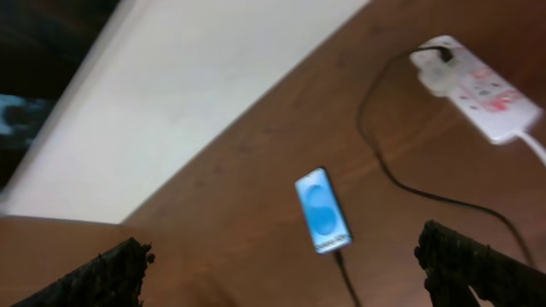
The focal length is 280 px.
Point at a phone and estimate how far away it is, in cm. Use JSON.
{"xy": [328, 229], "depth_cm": 51.2}
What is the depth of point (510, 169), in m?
0.374
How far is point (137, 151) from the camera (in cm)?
79.0
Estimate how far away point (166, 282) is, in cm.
79.4
